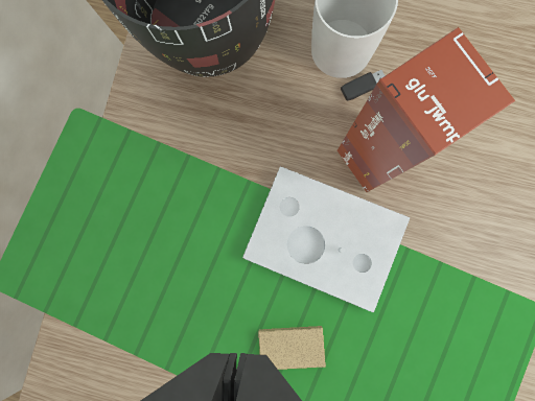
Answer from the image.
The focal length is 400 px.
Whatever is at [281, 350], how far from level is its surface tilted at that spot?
approximately 0°
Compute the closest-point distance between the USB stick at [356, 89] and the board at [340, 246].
approximately 9.4cm
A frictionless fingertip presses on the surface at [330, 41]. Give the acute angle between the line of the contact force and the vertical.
approximately 89°
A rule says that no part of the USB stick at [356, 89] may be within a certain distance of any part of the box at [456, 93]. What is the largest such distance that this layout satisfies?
approximately 3.4cm
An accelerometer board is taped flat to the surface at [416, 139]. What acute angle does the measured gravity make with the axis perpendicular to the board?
approximately 89°
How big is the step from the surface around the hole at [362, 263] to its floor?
approximately 0.8cm
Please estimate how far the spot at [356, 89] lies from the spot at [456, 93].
approximately 19.9cm
